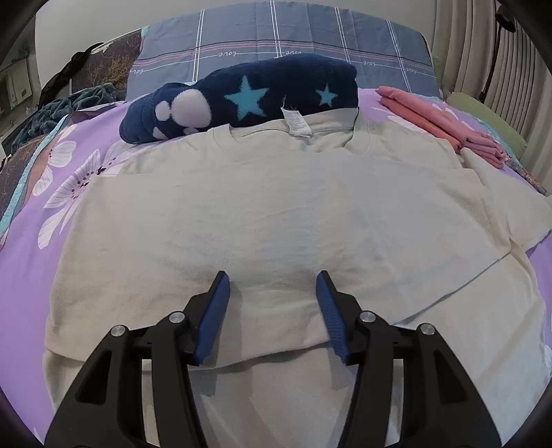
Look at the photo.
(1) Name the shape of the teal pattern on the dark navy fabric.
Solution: The teal pattern is star-shaped.
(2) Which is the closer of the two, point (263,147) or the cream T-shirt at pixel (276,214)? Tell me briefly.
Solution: The cream T-shirt at pixel (276,214).
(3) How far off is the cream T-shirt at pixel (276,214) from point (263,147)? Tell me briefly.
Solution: Estimated: 87 mm.
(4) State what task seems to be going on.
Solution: Folding clothes
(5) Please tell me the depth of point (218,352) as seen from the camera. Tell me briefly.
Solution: Roughly 87 mm from the viewpoint.
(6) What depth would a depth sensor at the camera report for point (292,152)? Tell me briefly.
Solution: Estimated at 190 mm.
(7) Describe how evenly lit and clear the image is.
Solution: The scene is fairly evenly lit and mostly clear, without harsh shadows.
